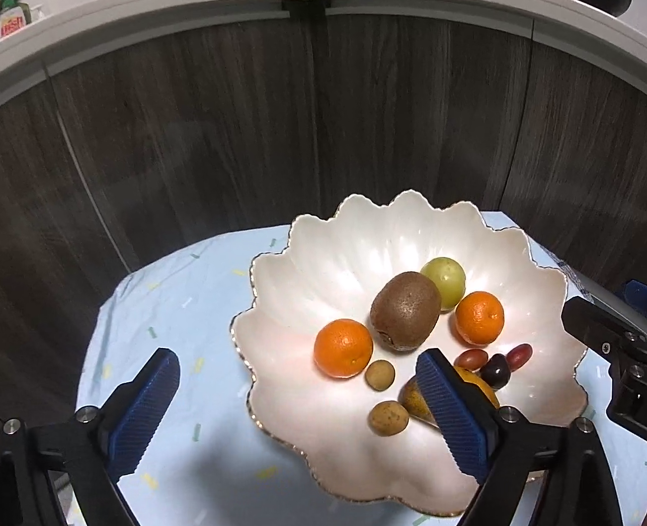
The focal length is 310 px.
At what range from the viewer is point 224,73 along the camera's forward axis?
38.0 centimetres

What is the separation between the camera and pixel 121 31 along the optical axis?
229mm

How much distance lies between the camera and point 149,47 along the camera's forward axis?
0.890 feet

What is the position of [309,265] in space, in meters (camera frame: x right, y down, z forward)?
(-0.012, 0.002, 0.278)

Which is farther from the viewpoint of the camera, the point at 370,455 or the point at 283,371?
the point at 283,371

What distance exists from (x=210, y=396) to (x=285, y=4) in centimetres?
57.8

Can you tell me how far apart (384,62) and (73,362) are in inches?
28.08

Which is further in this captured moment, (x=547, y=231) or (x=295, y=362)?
(x=547, y=231)

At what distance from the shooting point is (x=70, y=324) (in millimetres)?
342

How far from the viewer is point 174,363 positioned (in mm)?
97

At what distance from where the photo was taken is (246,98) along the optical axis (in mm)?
433

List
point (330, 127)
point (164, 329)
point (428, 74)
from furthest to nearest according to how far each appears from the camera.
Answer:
point (330, 127) → point (428, 74) → point (164, 329)

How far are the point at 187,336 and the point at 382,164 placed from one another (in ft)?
1.46

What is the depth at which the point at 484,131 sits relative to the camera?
37.9 centimetres

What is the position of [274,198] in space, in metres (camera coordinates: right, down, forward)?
(-0.096, -0.128, 0.596)

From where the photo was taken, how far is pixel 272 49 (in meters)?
0.42

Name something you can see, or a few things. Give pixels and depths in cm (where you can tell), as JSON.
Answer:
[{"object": "green plum", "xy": [444, 280], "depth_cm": 25.4}, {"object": "white scalloped bowl", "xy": [301, 445], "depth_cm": 15.4}, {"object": "dish soap bottle", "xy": [11, 23]}, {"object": "kiwi", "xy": [406, 311], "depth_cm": 22.2}, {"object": "pale blue speckled cloth", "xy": [172, 326], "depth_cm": 27.0}]

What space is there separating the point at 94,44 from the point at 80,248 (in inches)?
10.76
